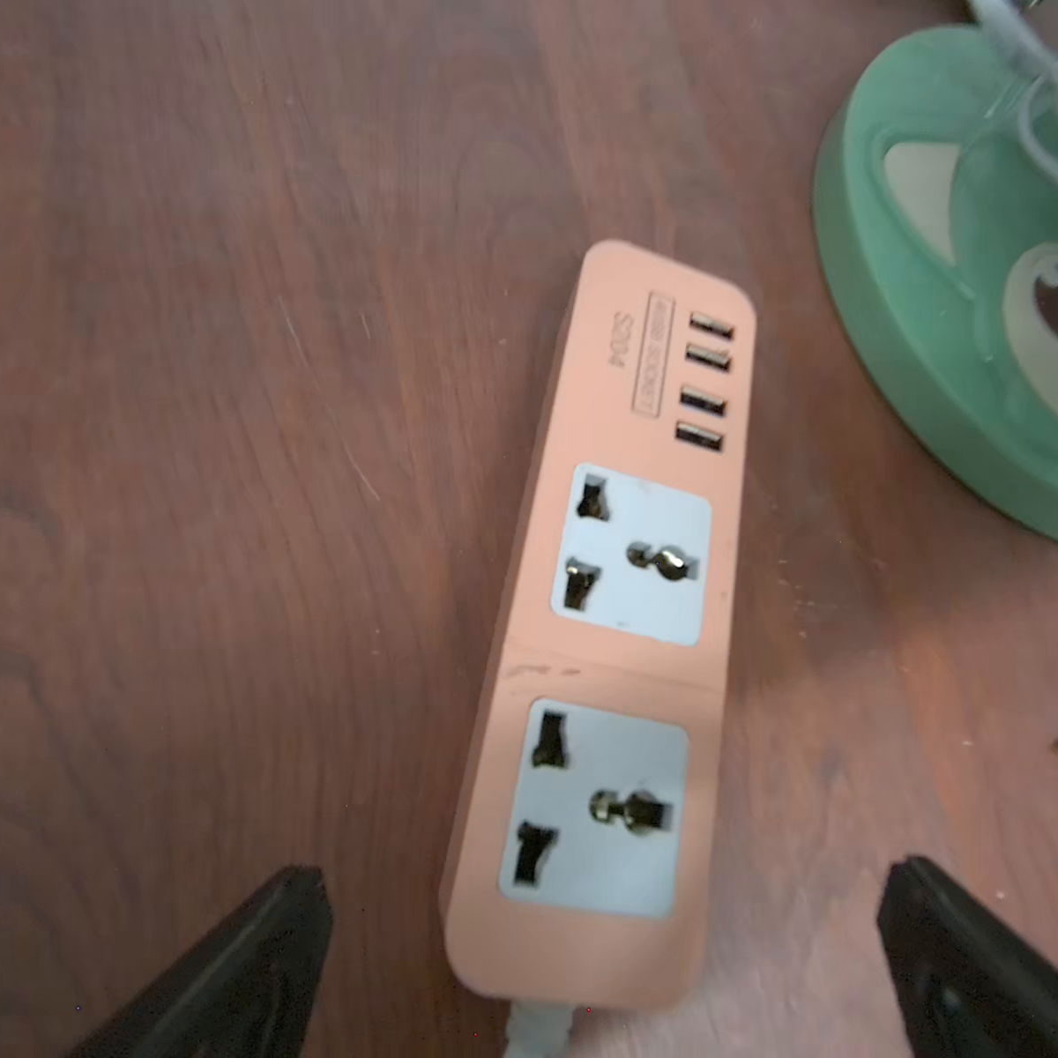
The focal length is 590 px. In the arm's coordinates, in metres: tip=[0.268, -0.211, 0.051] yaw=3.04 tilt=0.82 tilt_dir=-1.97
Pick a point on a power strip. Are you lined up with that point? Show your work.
Power strip: at (578, 857)
Spot straight below the gripper: (589, 860)
Offset right in the picture: about -0.002 m
Offset up in the picture: about 0.001 m
Picture right, in the arm's axes = (cos(yaw), sin(yaw)) = (cos(3.04), sin(3.04)) = (-0.995, 0.101)
Picture up, in the arm's axes = (-sin(yaw), cos(yaw)) = (-0.101, -0.995)
Move = offset right * picture right + offset up * picture up = -0.002 * (-0.995, 0.101) + 0.001 * (-0.101, -0.995) = (0.002, -0.001) m
Goal = tip + move = (0.268, -0.211) + (0.002, -0.001) = (0.270, -0.212) m
Distance to move = sqrt(0.002^2 + (-0.001)^2) = 0.002 m
Lined up (within 0.02 m)? 0.002 < 0.02, so yes
